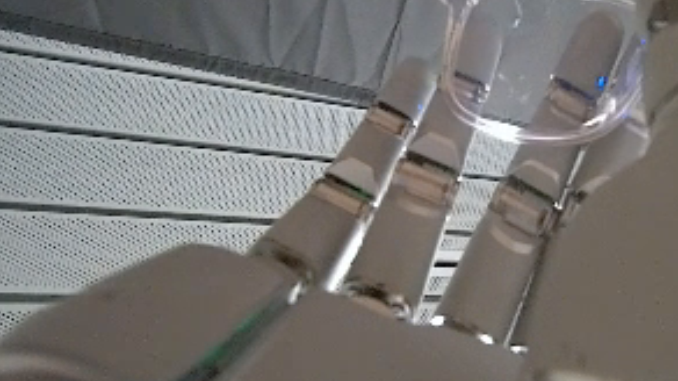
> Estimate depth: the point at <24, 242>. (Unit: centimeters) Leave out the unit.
140.6
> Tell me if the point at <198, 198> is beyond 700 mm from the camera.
yes
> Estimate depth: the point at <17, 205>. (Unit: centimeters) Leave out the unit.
143.7
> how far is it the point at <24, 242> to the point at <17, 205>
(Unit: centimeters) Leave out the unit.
8.5
